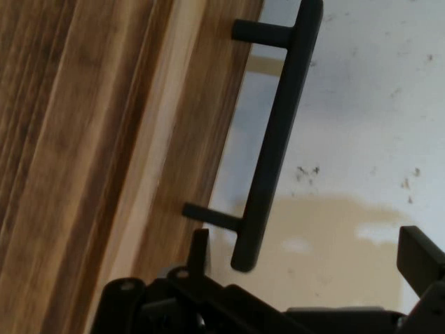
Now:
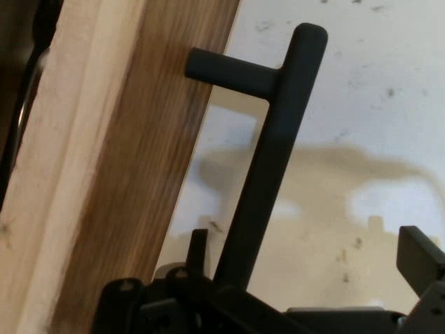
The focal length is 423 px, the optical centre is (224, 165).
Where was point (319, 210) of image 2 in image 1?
[383, 150]
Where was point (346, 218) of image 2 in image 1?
[405, 154]
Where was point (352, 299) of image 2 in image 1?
[414, 214]
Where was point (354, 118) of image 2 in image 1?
[405, 79]
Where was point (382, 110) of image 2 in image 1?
[427, 71]
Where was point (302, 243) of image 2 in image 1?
[371, 175]
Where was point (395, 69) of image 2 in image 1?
[434, 40]
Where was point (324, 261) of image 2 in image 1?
[390, 188]
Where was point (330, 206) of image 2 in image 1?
[392, 146]
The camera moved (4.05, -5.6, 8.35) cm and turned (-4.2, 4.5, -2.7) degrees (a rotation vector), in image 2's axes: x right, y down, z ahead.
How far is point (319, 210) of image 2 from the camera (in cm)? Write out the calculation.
Match in image 1: (383, 150)
Lens distortion: small
Without the rotation = (383, 150) rotated by (4.2, -4.5, 2.7) degrees = (348, 126)
Shift in y = 126 - 210 = -84 px
Pixels from centre = 126 - 165 = -39 px
Depth = (focal length × move down - pixels from centre × move ahead) / shift = (423 × (-5.6) - (-39) × 8.35) / (-84) = (-2368.8 - (-325.65)) / (-84) = -2043.15 / (-84) = 24.3 cm
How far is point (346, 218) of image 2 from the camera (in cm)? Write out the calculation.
Match in image 1: (405, 154)
Lens distortion: small
Without the rotation = (405, 154) rotated by (4.2, -4.5, 2.7) degrees = (369, 131)
Shift in y = 131 - 218 = -87 px
Pixels from centre = 131 - 165 = -34 px
Depth = (focal length × move down - pixels from centre × move ahead) / shift = (423 × (-5.6) - (-34) × 8.35) / (-87) = (-2368.8 - (-283.9)) / (-87) = -2084.9 / (-87) = 24.0 cm
